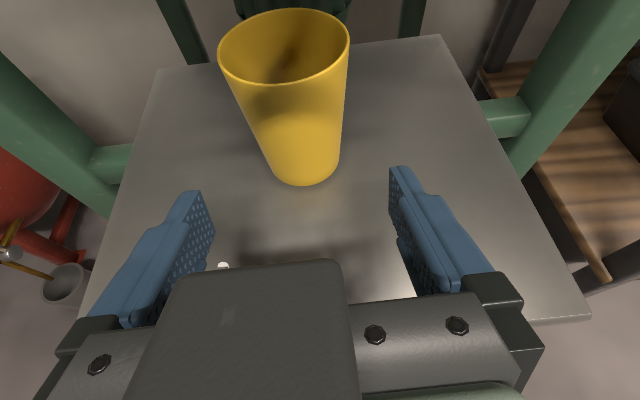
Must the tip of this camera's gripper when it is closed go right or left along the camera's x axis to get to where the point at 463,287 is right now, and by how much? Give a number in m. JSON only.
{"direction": "right", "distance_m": 0.052}

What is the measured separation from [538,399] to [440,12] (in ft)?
3.180

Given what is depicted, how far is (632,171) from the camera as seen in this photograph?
0.664 m

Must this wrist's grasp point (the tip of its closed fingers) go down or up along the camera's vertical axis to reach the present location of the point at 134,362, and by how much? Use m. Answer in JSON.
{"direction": "down", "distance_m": 0.035}

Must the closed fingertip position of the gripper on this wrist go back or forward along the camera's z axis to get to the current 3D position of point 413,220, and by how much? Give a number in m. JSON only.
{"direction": "back", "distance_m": 0.045}

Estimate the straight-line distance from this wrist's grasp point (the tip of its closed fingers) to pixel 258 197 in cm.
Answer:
8.4

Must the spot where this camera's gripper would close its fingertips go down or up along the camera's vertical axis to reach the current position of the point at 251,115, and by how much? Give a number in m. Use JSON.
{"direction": "up", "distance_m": 0.050}

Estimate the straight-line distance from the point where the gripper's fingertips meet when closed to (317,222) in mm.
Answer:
63

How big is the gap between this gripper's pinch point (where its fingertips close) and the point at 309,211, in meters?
0.066

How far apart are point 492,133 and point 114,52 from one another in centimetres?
99.1

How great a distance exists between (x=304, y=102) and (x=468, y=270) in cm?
11.3

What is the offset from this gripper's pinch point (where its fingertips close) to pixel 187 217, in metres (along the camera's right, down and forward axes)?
(-0.047, 0.007, -0.025)

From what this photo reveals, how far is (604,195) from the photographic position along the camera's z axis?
0.639 meters

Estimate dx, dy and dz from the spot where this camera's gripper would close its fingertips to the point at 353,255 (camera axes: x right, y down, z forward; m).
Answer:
(0.034, 0.037, 0.045)

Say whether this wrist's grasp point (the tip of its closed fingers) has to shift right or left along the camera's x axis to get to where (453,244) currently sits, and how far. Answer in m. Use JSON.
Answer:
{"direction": "right", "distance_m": 0.055}

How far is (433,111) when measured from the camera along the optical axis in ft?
0.878

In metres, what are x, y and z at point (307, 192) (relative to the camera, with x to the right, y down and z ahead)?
(-0.010, -0.006, 0.232)

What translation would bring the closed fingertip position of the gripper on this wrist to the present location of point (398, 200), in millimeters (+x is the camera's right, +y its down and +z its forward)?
(45, 0, -31)

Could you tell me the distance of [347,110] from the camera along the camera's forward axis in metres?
0.277

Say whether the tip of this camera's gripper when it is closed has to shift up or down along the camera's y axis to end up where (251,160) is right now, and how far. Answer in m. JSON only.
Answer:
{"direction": "up", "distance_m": 0.034}
